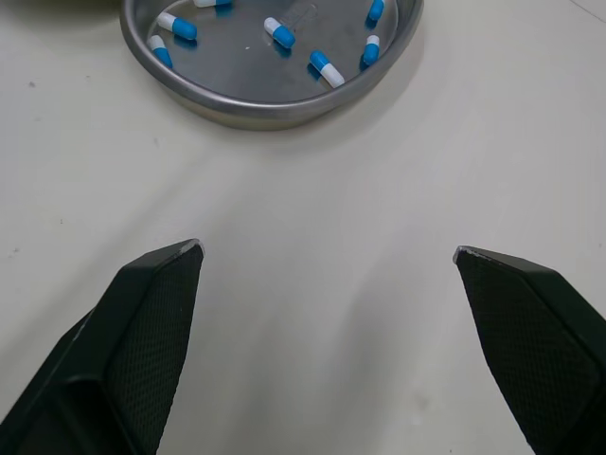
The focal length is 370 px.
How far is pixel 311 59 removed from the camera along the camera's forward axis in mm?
197

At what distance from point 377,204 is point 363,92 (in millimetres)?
68

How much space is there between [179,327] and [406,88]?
0.186 m

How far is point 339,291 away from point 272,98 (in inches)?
4.01

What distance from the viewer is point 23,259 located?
140mm

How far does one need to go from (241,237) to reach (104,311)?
0.317 ft

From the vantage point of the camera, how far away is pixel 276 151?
0.583 feet

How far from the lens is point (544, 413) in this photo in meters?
0.067

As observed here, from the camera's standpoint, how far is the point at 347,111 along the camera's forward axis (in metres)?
0.194

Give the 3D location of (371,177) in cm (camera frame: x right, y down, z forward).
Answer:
(3.4, -2.6, 18.3)

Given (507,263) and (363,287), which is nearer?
(507,263)

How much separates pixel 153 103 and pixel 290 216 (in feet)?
0.275

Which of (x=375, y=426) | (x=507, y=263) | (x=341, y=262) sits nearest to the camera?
(x=507, y=263)

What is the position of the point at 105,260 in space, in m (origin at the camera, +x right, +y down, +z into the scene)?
(-0.078, 0.012, 0.146)

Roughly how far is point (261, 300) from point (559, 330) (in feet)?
0.353

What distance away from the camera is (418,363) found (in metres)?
0.153

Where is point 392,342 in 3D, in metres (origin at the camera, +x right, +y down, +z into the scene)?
(0.037, 0.047, 0.155)

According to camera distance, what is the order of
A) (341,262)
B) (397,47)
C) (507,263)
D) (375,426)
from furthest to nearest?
(397,47)
(341,262)
(375,426)
(507,263)

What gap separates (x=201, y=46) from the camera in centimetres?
18.8

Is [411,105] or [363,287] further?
[411,105]

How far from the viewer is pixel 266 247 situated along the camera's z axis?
0.524 ft

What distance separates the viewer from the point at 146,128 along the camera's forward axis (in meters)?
0.168
